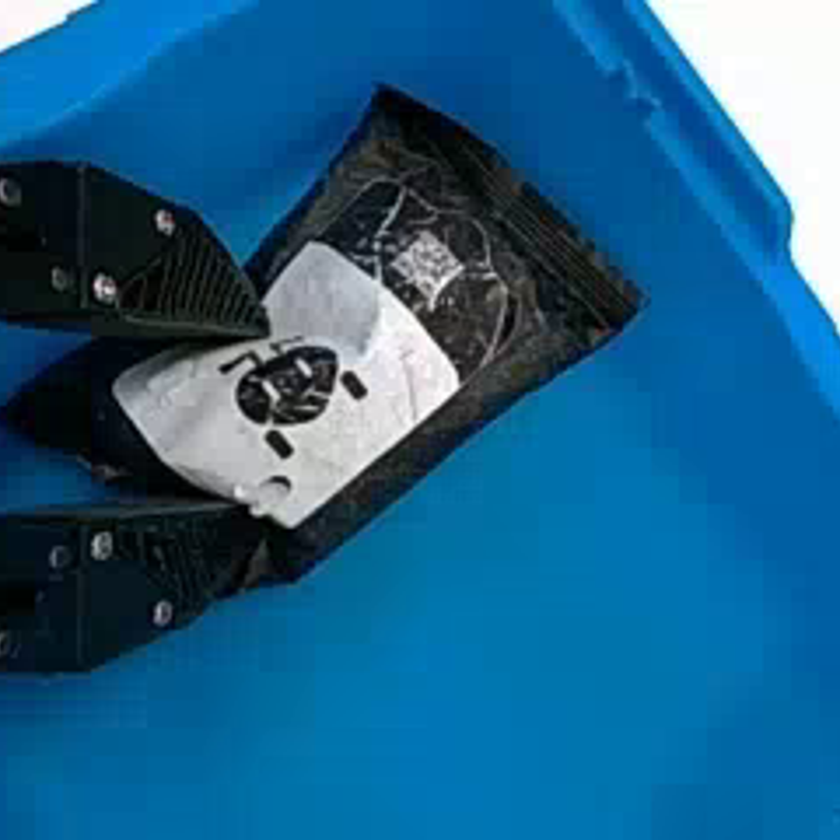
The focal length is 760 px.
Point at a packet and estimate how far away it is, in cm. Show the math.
Location: (390, 316)
Opposite edges: (170, 488), (529, 186)
Size in pixels = sqrt((529 - 170)**2 + (488 - 186)**2) = 469 px
Physical size ~ 11.7 cm
Depth = focal length * physical size / size in pixels = 760 * 11.7 / 469 = 19.0 cm
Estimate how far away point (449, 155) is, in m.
0.20
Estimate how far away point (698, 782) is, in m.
0.23
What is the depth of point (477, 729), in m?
0.21
